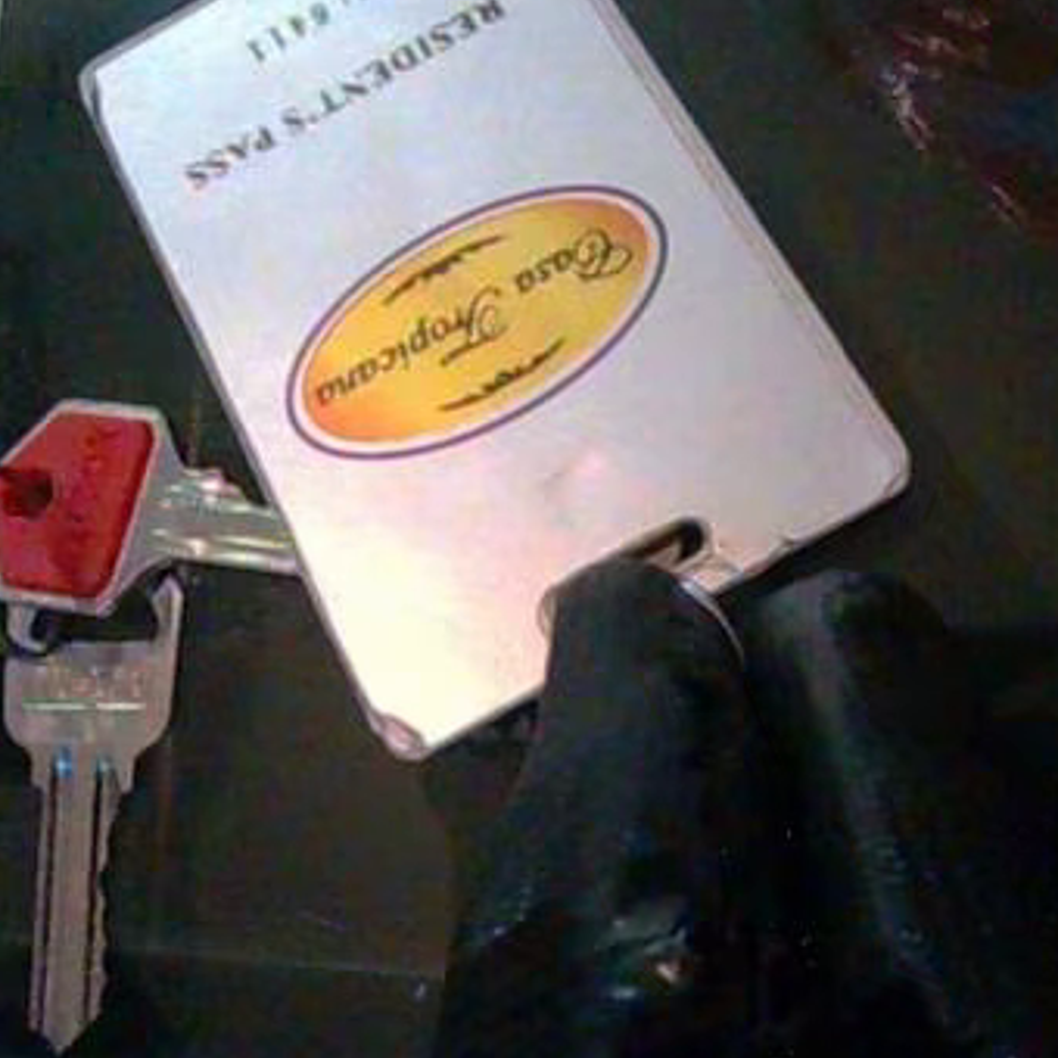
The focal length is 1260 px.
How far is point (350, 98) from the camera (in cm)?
13.9
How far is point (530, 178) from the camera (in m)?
0.129
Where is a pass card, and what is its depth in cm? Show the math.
Location: (490, 287)
Opposite edges: (234, 418), (715, 155)
Span in the image = sqrt((715 - 234)^2 + (418 - 155)^2) = 548 px
True span ≈ 5.6 cm
Depth = focal length * true span / span in the image = 1260 * 5.6 / 548 = 12.9 cm
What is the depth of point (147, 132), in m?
0.148
